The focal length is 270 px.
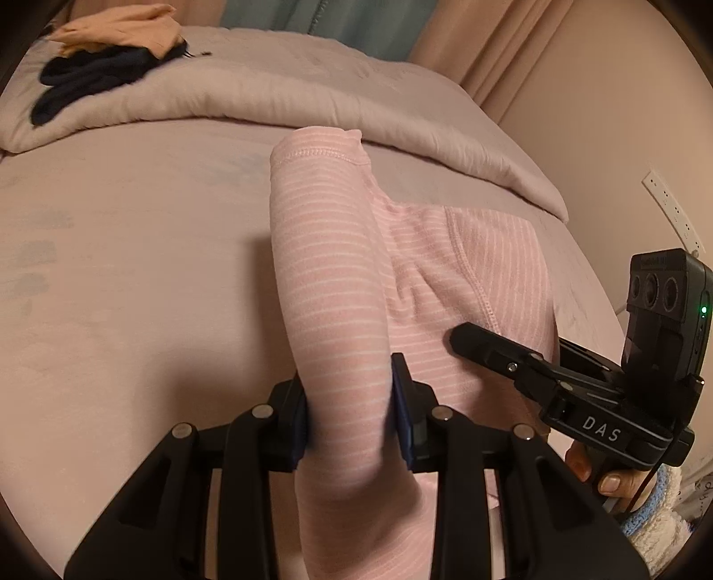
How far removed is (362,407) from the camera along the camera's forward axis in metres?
0.086

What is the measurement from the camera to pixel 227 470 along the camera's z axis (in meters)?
0.052

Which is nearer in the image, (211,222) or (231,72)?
(211,222)

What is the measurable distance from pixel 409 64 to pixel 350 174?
114.4 cm

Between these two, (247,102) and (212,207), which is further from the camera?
(247,102)

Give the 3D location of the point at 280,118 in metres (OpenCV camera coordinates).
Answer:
(-0.110, -0.254, 0.338)

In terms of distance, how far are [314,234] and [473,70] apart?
58.04 inches

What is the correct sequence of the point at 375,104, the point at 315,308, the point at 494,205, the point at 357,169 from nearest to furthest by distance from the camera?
the point at 315,308 < the point at 357,169 < the point at 375,104 < the point at 494,205

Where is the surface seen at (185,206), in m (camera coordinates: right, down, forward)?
(-0.159, -0.081, 0.214)

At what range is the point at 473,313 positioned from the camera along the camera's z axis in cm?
14.7

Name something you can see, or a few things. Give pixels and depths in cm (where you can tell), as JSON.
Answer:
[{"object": "socket strip", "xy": [672, 209]}, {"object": "rolled pink duvet", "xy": [311, 89], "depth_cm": 32.9}, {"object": "pink bed sheet", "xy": [133, 267], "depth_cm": 16.7}]

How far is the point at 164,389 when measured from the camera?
13.9 cm

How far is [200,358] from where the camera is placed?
161 millimetres

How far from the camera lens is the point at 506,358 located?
0.395ft

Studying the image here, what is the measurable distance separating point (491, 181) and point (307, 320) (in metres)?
0.622

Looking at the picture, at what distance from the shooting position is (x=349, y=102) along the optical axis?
1.169 ft

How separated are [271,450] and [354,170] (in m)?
0.124

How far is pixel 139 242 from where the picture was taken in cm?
17.9
